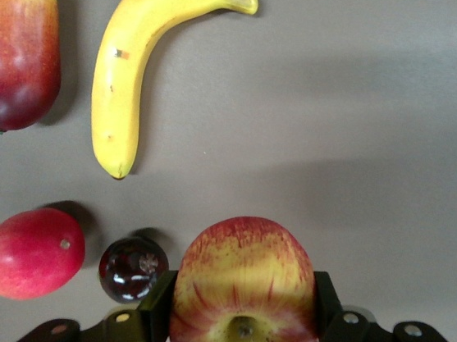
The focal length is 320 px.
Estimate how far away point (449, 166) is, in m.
0.30
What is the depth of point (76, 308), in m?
0.34
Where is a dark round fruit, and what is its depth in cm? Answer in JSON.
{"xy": [133, 268], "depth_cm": 27.3}
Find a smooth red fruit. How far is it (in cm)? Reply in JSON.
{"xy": [38, 252], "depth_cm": 25.6}
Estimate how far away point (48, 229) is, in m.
0.27
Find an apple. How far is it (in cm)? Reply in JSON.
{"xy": [242, 290], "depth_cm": 12.1}
